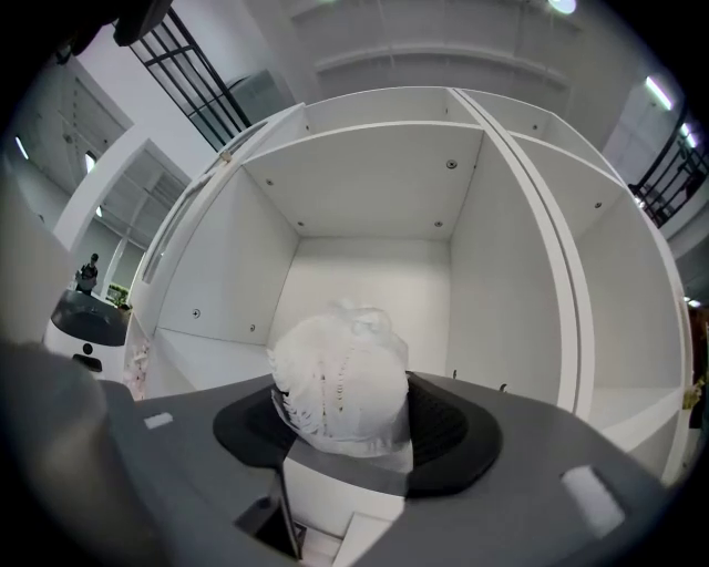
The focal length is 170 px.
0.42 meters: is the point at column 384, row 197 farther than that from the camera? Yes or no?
No
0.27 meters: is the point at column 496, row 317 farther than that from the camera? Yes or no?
No
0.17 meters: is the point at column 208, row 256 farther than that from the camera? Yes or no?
Yes
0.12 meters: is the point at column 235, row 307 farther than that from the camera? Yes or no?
Yes
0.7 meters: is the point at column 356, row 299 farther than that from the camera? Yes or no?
No
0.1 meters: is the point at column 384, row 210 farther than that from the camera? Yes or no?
Yes
